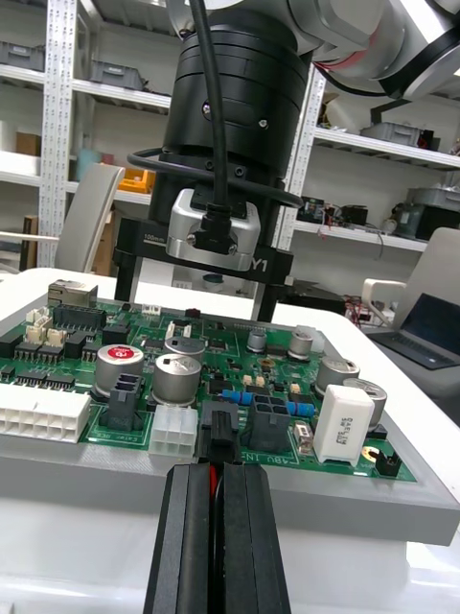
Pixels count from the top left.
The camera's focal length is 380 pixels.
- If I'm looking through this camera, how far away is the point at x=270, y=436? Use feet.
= 0.4
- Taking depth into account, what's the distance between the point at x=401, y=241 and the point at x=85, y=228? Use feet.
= 7.7
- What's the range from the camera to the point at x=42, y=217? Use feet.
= 7.8
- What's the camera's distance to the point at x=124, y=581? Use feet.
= 0.4
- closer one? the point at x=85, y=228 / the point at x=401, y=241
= point at x=85, y=228
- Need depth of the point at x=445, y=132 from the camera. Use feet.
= 9.6
